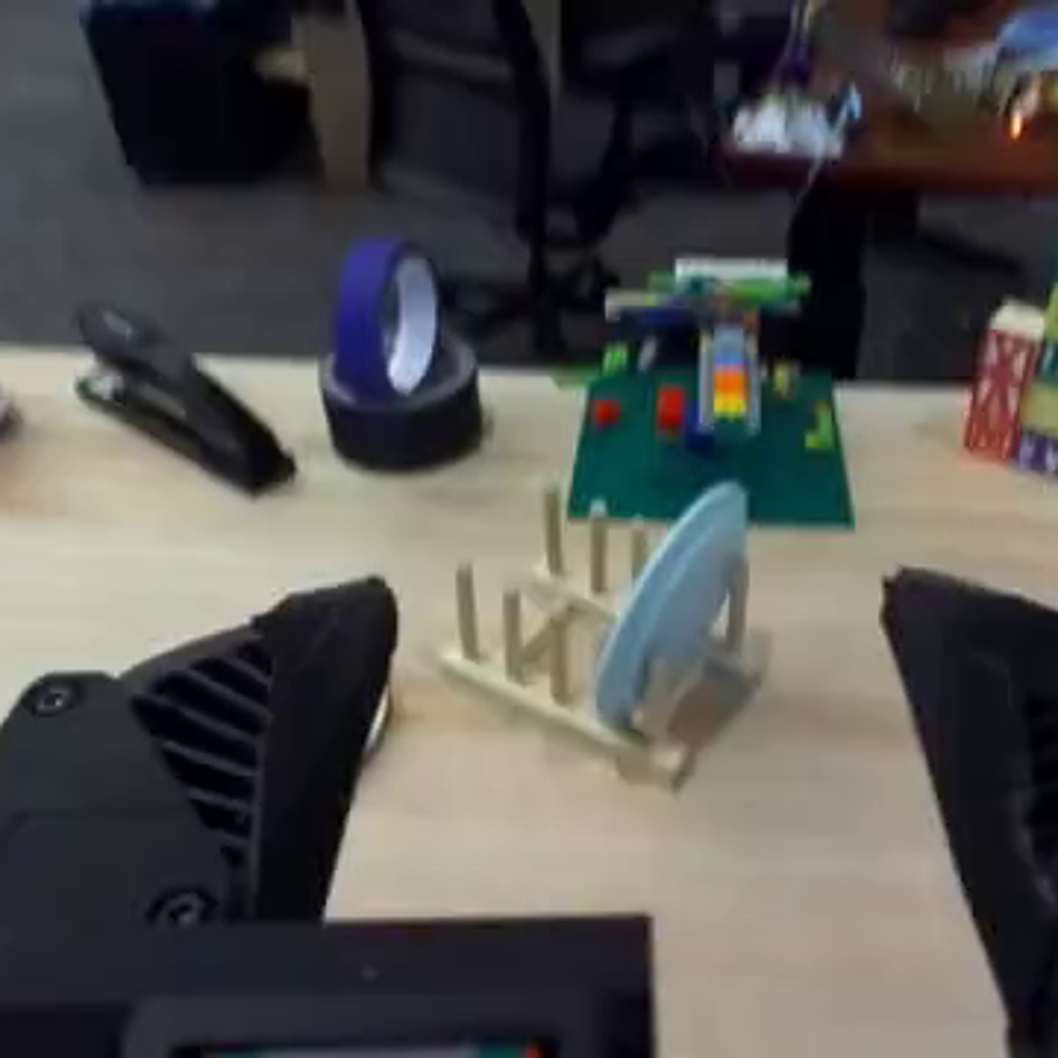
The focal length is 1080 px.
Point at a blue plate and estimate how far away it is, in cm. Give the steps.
Position in the image: (662, 627)
Edge pixels: (612, 725), (740, 487)
Size in the image = sqrt((740 - 612)^2 + (725 - 487)^2) = 270 px
Actual size: about 11.0 cm
Depth = focal length * actual size / size in the image = 1080 * 11.0 / 270 = 44.0 cm
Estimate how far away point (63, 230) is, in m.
3.07
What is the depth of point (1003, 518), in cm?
59.9
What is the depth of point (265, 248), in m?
2.97
